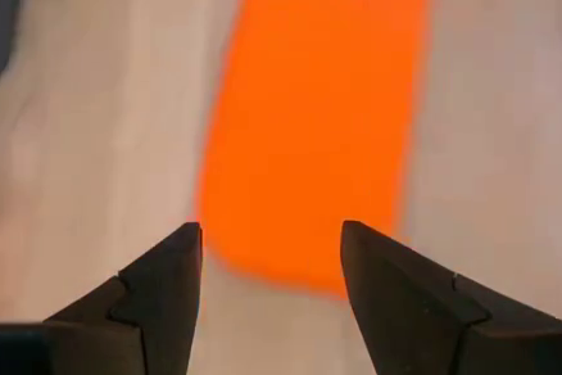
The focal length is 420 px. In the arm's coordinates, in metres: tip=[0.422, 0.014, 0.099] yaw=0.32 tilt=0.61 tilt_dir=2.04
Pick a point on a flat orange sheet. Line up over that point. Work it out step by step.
Flat orange sheet: pixel (317, 159)
Where the gripper would land: (273, 252)
Error right in the picture ≈ 0.024 m
Error up in the picture ≈ 0.046 m
Picture right, in the arm's axes = (cos(yaw), sin(yaw)) = (cos(0.32), sin(0.32)) = (0.949, 0.315)
Picture up, in the arm's axes = (-sin(yaw), cos(yaw)) = (-0.315, 0.949)
Move = error right · picture right + error up · picture up = 0.024 · (0.949, 0.315) + 0.046 · (-0.315, 0.949) = (0.008, 0.051) m
Target = tip + move = (0.422, 0.014) + (0.008, 0.051) = (0.430, 0.065) m
Length of the move = √(0.008² + 0.051²) = 0.052 m
Lined up to begin with (within 0.02 m)? 0.052 ≥ 0.02, so no
